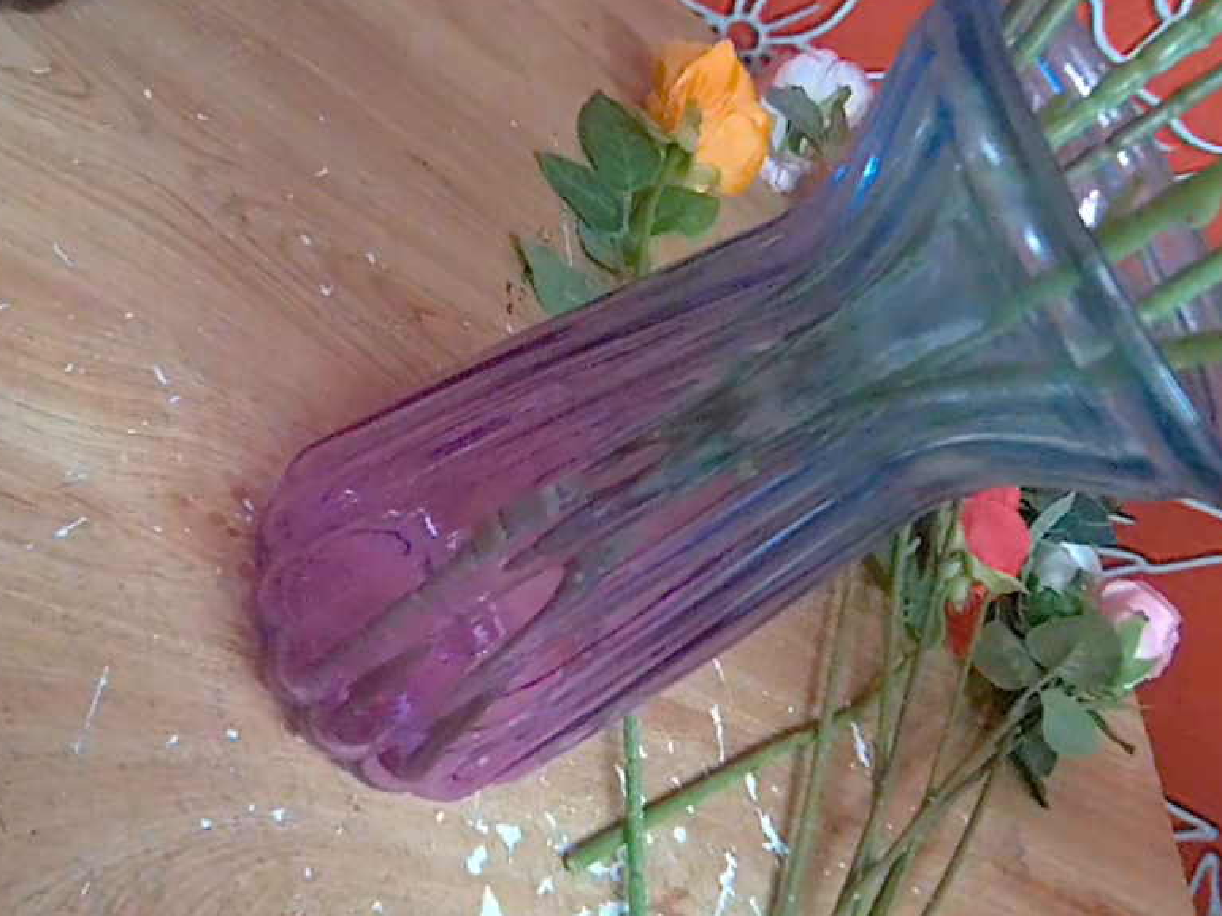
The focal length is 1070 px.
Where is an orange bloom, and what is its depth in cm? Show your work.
Position in the image: (699, 106)
Endpoints: (667, 47), (753, 180)
Size in pixels = √((753 - 667)² + (180 - 47)²) = 158 px
Actual size ≈ 7.5 cm
Depth = focal length · actual size / size in pixels = 1070 · 7.5 / 158 = 50.8 cm
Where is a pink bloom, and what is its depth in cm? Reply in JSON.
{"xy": [1143, 615], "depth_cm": 60.9}
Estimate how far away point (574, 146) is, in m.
0.503
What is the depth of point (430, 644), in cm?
25.7
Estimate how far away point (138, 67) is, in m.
0.339
